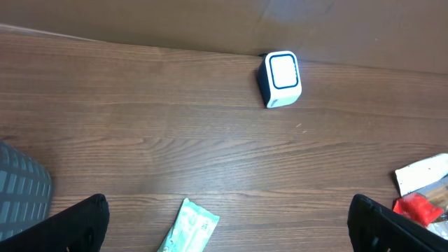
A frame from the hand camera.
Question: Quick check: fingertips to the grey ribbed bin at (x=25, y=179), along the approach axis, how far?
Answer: Roughly 19.8 centimeters

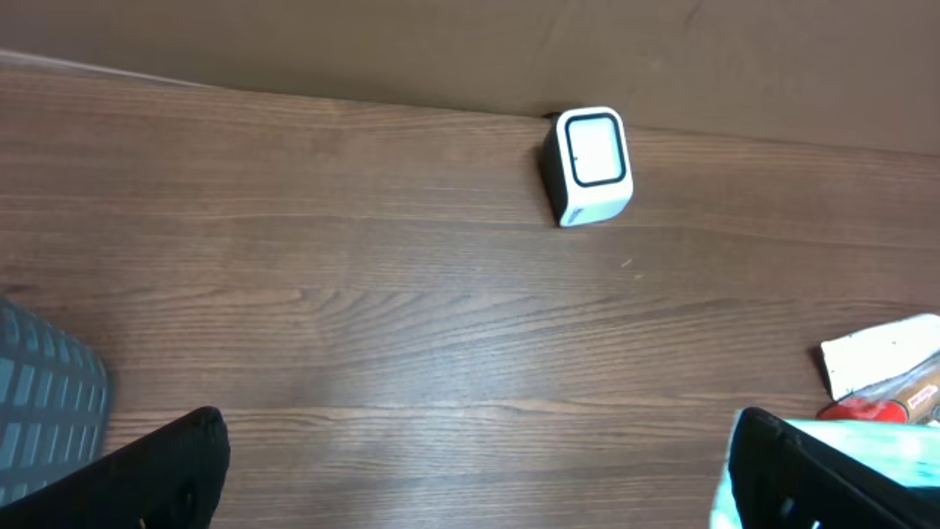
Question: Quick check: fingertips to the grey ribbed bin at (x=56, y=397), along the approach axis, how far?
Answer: Roughly 19.5 centimeters

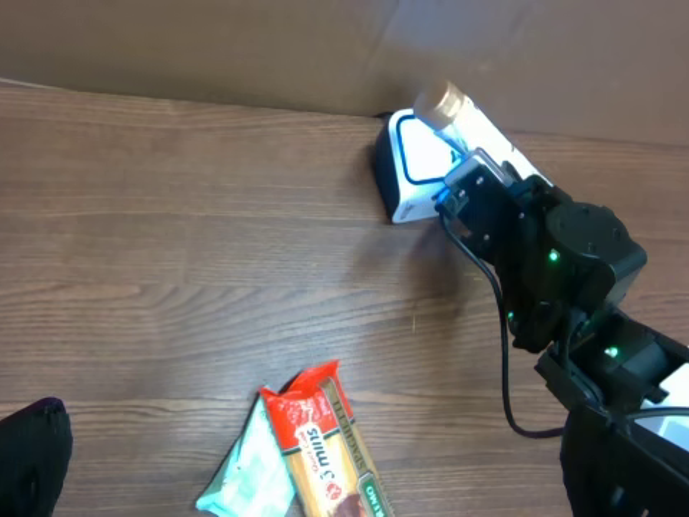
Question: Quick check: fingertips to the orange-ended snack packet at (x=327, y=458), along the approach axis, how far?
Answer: Roughly 26.4 centimeters

